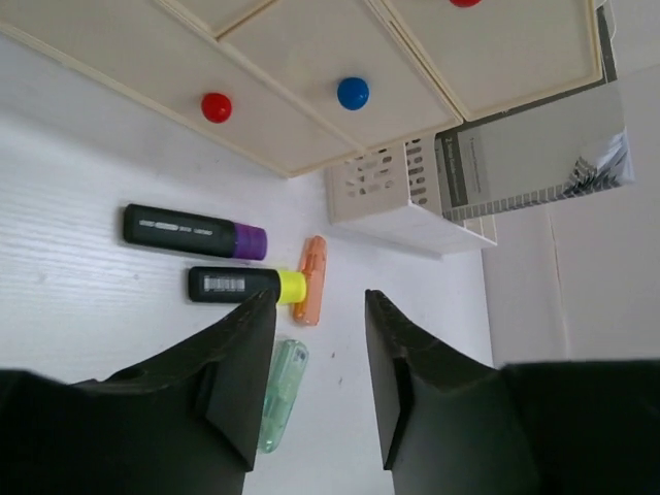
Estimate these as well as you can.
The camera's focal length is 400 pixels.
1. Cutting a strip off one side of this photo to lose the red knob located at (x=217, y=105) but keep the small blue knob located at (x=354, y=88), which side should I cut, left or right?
Left.
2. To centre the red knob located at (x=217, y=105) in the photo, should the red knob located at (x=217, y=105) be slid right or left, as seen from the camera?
Right.
